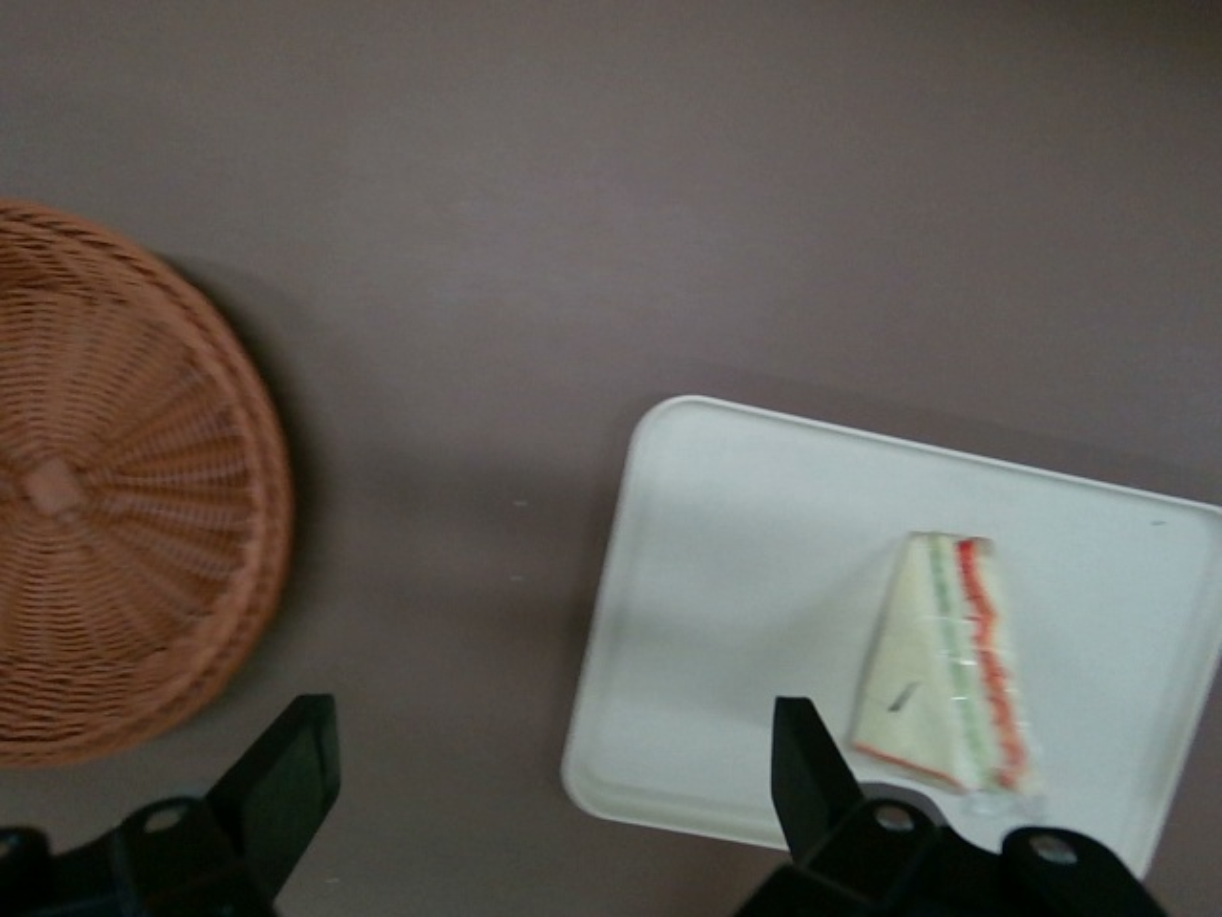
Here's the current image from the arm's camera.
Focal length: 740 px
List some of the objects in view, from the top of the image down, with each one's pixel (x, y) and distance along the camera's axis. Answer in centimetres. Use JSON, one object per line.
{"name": "brown wicker basket", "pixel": [146, 503], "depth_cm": 41.6}
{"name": "white plastic tray", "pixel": [753, 554], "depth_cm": 44.0}
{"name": "wrapped triangle sandwich", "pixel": [940, 700], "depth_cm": 37.7}

